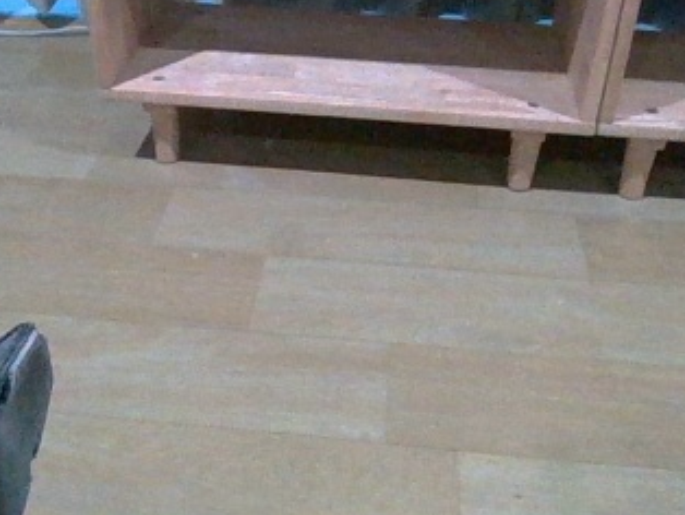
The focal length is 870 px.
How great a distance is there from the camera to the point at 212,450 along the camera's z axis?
2.488 ft

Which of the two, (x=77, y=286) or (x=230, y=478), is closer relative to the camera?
(x=230, y=478)

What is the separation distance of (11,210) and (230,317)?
320 millimetres

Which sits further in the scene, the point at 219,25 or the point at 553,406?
the point at 219,25

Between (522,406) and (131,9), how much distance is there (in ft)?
2.179

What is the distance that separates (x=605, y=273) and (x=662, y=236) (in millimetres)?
109

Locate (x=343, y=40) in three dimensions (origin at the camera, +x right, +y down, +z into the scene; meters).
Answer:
(0.002, -0.293, 1.154)

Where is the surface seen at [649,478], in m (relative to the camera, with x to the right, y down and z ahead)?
(0.256, 0.183, 0.752)

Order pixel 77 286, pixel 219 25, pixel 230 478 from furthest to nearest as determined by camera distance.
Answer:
1. pixel 219 25
2. pixel 77 286
3. pixel 230 478

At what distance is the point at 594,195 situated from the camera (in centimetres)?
107.4

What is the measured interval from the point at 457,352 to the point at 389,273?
12.9cm

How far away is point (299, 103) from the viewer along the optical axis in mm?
1026

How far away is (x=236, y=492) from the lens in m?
0.727

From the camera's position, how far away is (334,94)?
3.406ft

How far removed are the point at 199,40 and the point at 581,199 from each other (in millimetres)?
533

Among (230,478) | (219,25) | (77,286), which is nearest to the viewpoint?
(230,478)

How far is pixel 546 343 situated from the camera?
2.883ft

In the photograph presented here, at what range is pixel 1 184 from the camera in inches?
41.32

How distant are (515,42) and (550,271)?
1.191 ft

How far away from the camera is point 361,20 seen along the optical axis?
3.942ft

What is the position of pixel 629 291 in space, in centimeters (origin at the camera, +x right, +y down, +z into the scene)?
(30.6, 3.4, 94.5)

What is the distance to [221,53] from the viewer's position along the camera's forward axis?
3.655 ft
